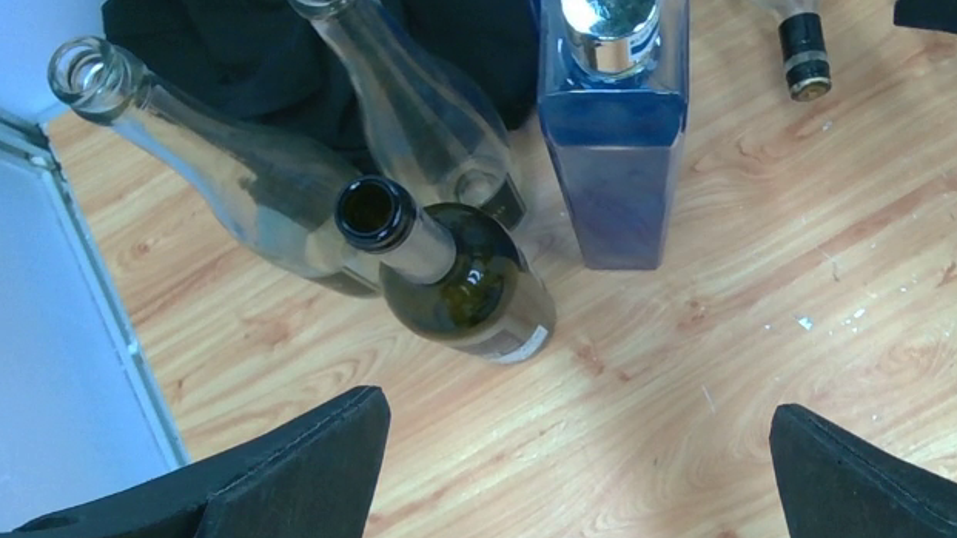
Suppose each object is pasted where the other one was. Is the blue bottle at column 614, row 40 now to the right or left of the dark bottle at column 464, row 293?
Left
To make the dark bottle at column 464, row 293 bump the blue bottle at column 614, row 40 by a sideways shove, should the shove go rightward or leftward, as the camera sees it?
Rightward
